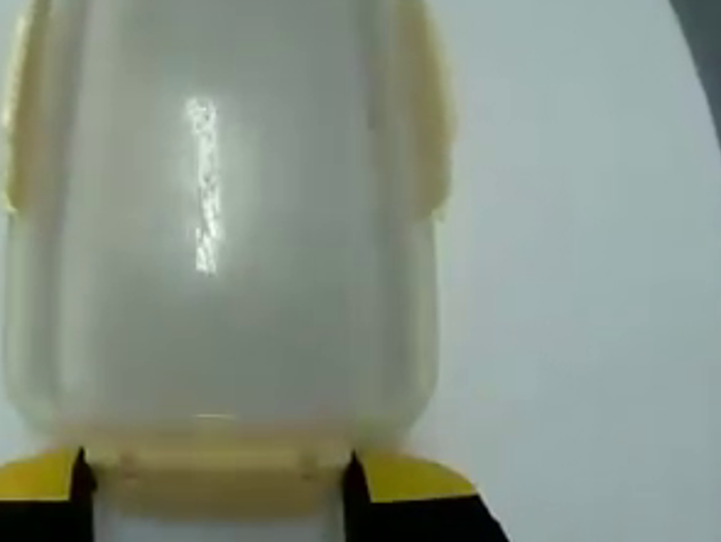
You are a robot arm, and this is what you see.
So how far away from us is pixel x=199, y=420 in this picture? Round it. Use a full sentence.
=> The camera sees pixel x=199, y=420 at a depth of 0.12 m.
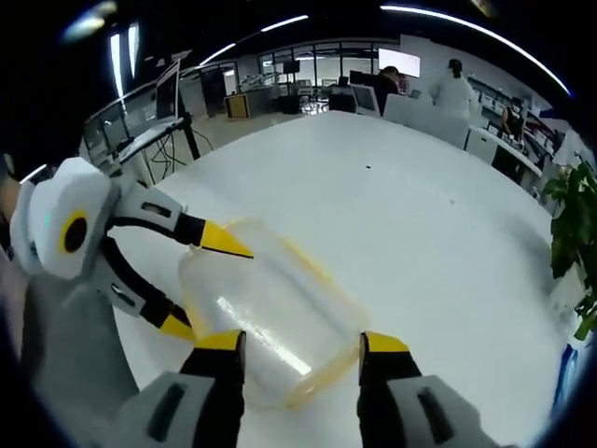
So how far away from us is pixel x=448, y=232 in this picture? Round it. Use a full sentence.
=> The camera sees pixel x=448, y=232 at a depth of 0.27 m.
